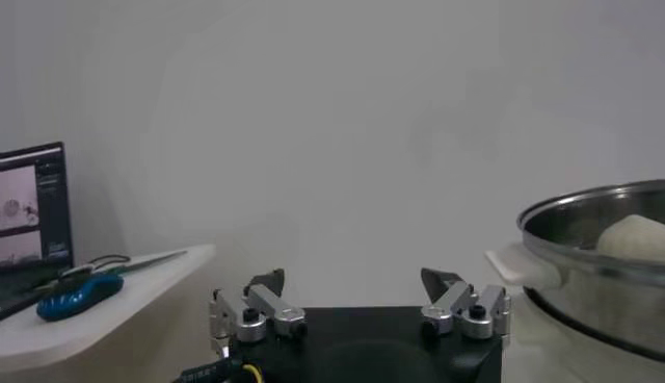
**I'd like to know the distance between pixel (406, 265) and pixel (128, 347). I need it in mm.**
around 682 mm

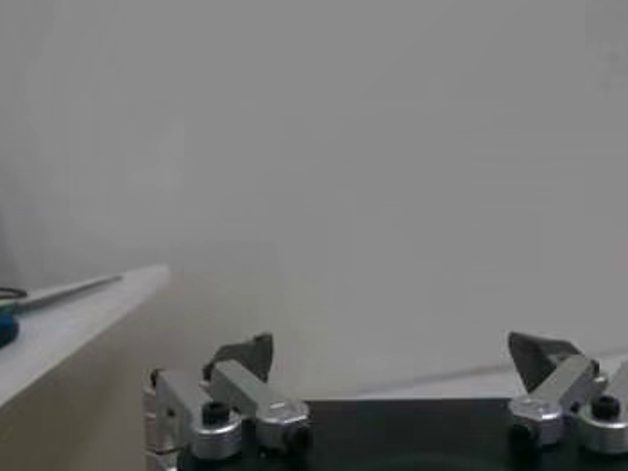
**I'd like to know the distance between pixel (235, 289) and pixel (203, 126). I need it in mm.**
around 204 mm

